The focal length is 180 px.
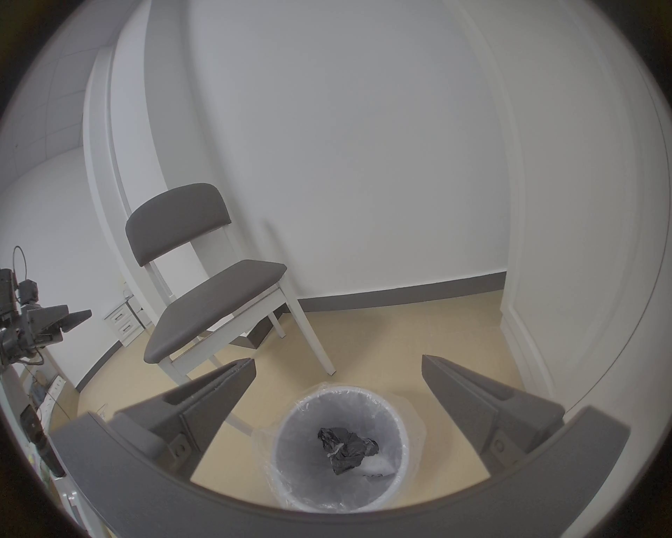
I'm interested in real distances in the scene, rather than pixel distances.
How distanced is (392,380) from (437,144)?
77.6 cm

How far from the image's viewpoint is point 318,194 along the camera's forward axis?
0.675 m

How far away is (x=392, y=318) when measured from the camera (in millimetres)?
758

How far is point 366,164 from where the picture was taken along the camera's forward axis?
0.573 m

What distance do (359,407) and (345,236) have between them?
592 millimetres

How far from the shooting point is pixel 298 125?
0.556 metres

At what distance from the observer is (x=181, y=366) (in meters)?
0.278

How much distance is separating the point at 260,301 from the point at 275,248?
504 millimetres

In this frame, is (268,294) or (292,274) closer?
(268,294)

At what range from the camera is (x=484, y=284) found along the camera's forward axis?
0.644m

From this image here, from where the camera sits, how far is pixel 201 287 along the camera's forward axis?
0.516 metres

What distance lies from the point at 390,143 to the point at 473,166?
296 millimetres

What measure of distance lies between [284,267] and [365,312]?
53.3cm

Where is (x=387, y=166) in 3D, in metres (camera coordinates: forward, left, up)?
(0.558, -0.178, 0.352)

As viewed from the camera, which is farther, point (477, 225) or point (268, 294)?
point (477, 225)

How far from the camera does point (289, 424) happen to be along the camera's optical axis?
0.880 ft

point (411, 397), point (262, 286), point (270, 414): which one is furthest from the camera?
point (270, 414)

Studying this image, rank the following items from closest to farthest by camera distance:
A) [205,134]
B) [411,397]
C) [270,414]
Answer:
1. [411,397]
2. [270,414]
3. [205,134]

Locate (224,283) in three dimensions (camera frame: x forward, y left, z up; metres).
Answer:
(0.449, 0.303, -0.040)

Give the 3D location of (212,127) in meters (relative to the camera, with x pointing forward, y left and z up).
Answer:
(0.622, 0.593, 0.681)

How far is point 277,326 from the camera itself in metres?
0.846

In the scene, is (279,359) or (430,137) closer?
(430,137)

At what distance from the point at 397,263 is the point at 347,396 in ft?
1.814
